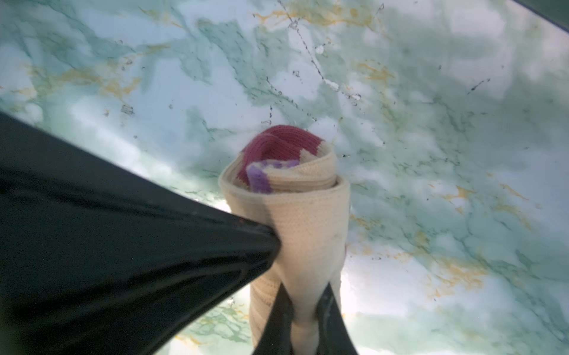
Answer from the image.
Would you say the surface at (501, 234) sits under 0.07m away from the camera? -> No
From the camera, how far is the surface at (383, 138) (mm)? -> 127mm
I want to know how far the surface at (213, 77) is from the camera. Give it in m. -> 0.132m
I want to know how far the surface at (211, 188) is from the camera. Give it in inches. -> 5.4in
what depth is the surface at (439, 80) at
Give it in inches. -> 4.8in
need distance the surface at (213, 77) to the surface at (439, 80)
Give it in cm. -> 14.4cm
